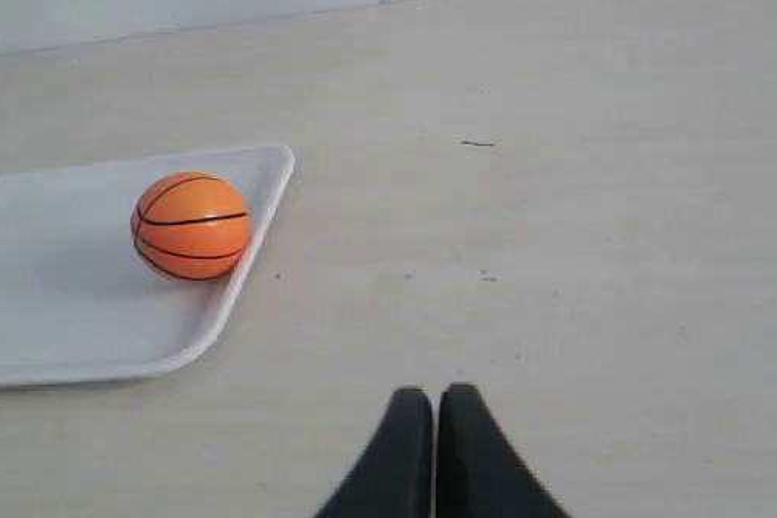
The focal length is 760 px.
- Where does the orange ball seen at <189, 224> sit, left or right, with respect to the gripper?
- Relative to the gripper, the orange ball seen at <189, 224> is on the left.
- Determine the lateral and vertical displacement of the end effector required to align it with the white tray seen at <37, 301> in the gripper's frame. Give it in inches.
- The alignment correction needed for the white tray seen at <37, 301> in the gripper's own frame is 9.0 in to the left and 4.7 in down.
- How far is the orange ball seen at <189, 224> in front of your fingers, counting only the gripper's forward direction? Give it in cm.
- The forward offset of the orange ball seen at <189, 224> from the gripper's fingertips along the approach axis is 28.1 cm.
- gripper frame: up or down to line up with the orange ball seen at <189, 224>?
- To aim directly at the orange ball seen at <189, 224>, the end effector must shift, in its own frame, down.
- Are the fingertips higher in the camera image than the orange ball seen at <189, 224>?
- No.
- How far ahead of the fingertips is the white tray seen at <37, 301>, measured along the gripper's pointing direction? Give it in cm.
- Projected onto the approach axis, the distance from the fingertips to the white tray seen at <37, 301> comes to 30.8 cm.
